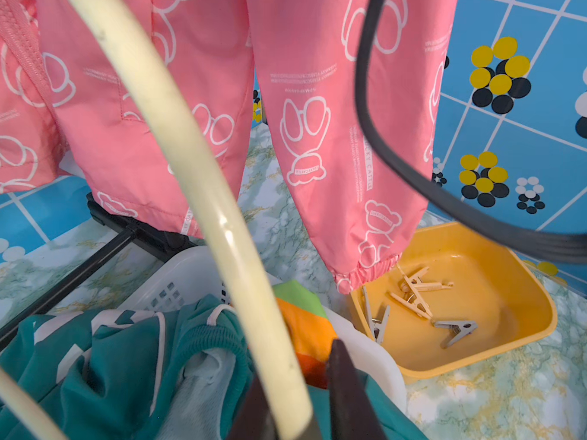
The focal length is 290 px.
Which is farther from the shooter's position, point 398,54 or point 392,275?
point 392,275

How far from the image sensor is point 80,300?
40.8 centimetres

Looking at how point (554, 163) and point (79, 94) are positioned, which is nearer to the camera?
point (79, 94)

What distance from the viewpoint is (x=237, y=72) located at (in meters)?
0.19

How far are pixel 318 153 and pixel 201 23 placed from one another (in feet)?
0.35

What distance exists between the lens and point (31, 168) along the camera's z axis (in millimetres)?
224

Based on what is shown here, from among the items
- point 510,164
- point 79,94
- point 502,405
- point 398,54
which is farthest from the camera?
point 510,164

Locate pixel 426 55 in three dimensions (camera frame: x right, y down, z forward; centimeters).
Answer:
(7.4, -8.6, 15.2)

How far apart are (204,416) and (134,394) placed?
0.05 metres

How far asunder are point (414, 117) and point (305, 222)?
11.2 centimetres

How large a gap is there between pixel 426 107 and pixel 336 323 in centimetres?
19.7

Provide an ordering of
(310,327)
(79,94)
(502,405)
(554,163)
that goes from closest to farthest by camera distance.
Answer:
(79,94)
(310,327)
(502,405)
(554,163)

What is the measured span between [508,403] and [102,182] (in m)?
0.47

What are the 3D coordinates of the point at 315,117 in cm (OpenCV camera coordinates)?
(1.5, -6.1, 17.7)

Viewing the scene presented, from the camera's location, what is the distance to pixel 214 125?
8.40 inches

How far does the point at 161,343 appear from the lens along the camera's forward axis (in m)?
0.23

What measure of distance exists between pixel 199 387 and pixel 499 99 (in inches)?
20.31

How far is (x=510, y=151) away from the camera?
452mm

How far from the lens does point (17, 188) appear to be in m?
0.23

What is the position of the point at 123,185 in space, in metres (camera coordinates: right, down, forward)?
(-0.134, -0.027, 0.233)

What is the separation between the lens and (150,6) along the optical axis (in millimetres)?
154

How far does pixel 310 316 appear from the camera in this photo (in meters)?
0.28

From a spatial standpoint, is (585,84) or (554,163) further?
(554,163)
